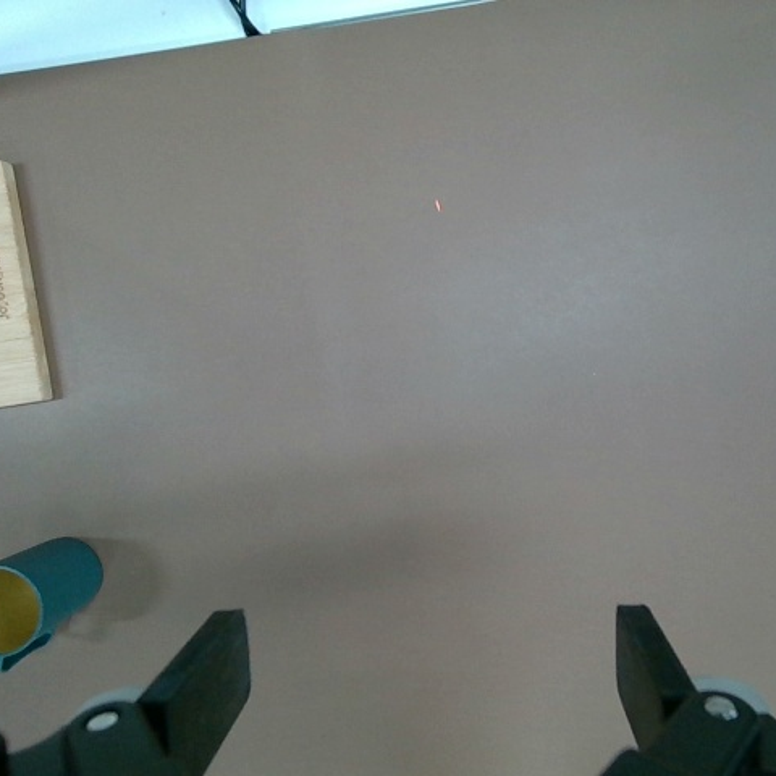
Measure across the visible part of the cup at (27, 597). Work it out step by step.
True span ≈ 8.0 cm
Opposite edges: (2, 560), (52, 633)
Span in the image = √((52 - 2)² + (633 - 560)²) = 88 px
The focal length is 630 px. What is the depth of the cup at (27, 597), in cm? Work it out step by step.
Depth = focal length · true span / span in the image = 630 · 8.0 / 88 = 57.3 cm
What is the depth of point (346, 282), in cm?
62.6
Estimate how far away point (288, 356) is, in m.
0.628
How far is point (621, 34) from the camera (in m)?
0.617
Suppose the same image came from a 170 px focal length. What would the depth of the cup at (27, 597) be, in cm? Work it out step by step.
Depth = focal length · true span / span in the image = 170 · 8.0 / 88 = 15.5 cm
